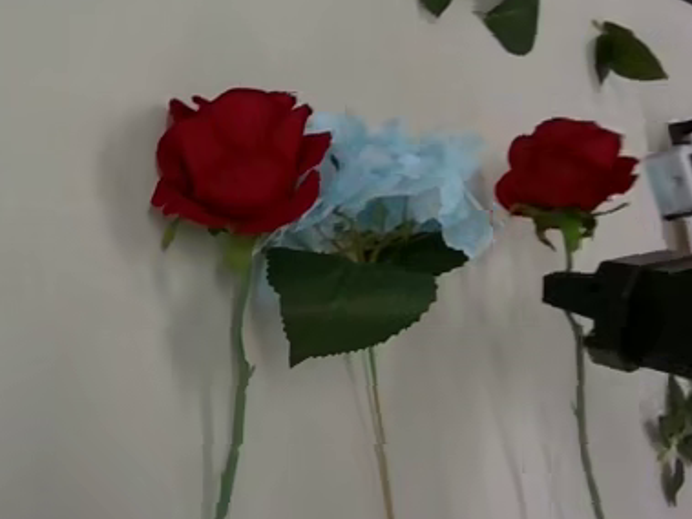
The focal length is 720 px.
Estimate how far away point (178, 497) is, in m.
0.351
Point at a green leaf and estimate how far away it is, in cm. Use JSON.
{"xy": [318, 306], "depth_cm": 34.7}
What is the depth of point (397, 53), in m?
0.520
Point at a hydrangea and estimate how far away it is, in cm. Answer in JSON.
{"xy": [387, 176], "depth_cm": 36.8}
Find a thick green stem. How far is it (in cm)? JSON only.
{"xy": [241, 375], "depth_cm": 38.6}
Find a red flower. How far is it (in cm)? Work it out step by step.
Location: (236, 159)
Endpoints: (159, 141), (318, 175)
Span in pixels = √((318 − 159)² + (175 − 141)²) = 163 px
True span ≈ 8.2 cm
Depth = focal length × true span / span in pixels = 720 × 8.2 / 163 = 36.2 cm
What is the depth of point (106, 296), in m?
0.346
